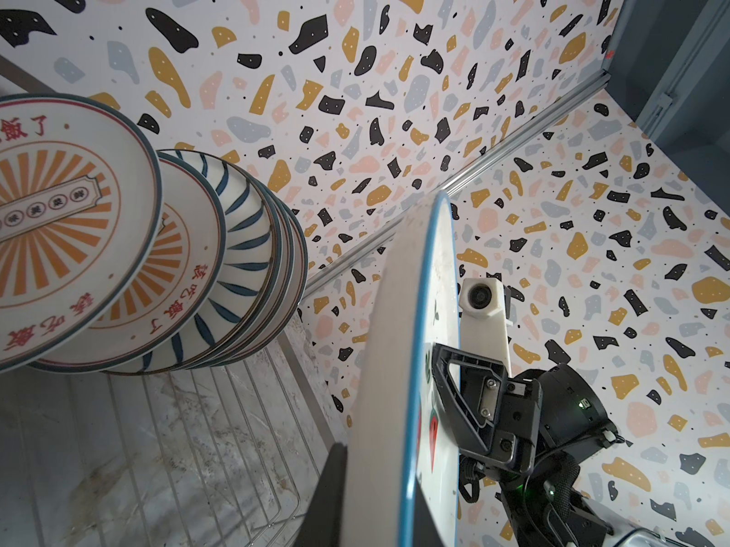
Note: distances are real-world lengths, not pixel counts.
As the crow flies, the spot at pixel (374, 193) to the spot at pixel (149, 34) is 47 centimeters.
The spot at pixel (149, 34) sits 35 centimeters from the camera.
Judging by eye, the spot at pixel (610, 202) is 74 centimeters from the camera.
The estimated depth of the spot at pixel (374, 193) from the camera is 73 centimeters.
Ranking the spot at pixel (570, 188) and the spot at pixel (98, 455) by depth, the farther comes out as the spot at pixel (570, 188).
The distance between the lens and the spot at pixel (592, 349) is 67 centimeters.
